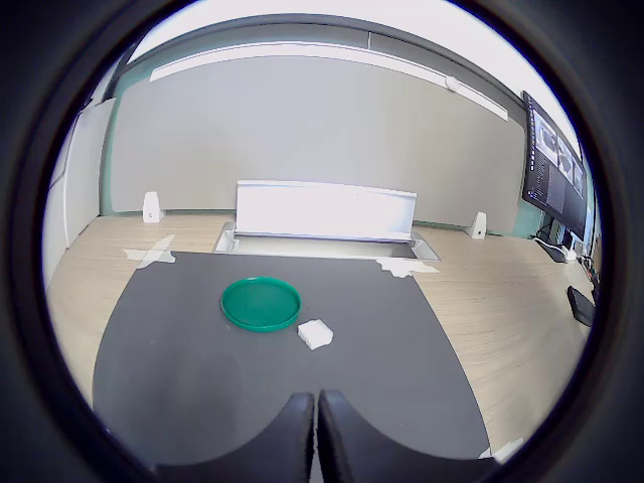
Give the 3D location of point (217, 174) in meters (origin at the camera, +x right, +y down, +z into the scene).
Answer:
(-0.182, -0.128, 0.439)

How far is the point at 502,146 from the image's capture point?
0.446m

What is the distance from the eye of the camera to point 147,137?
0.372 metres

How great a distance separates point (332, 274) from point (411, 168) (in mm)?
249

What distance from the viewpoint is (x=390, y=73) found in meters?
0.373

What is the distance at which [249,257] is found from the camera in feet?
1.234

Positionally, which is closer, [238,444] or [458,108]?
[238,444]

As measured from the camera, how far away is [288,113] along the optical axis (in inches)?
15.77

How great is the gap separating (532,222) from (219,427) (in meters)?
0.890

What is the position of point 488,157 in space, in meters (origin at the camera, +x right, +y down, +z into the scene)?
(0.344, -0.194, 0.460)

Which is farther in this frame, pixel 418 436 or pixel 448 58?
pixel 448 58

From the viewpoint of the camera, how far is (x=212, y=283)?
0.315 metres

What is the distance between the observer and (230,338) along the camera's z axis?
9.52 inches

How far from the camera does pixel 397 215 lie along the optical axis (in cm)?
49.4

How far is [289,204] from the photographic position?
18.39 inches

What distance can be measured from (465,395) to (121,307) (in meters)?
0.385

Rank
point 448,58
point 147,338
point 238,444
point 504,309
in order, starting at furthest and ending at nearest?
1. point 448,58
2. point 504,309
3. point 147,338
4. point 238,444

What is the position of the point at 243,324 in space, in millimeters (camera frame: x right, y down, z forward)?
(-79, 72, 258)

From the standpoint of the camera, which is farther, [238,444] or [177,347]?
[177,347]

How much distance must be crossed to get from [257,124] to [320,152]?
117mm

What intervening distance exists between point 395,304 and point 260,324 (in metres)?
0.155

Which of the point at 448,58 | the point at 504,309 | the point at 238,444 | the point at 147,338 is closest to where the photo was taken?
the point at 238,444

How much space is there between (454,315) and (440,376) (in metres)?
0.108
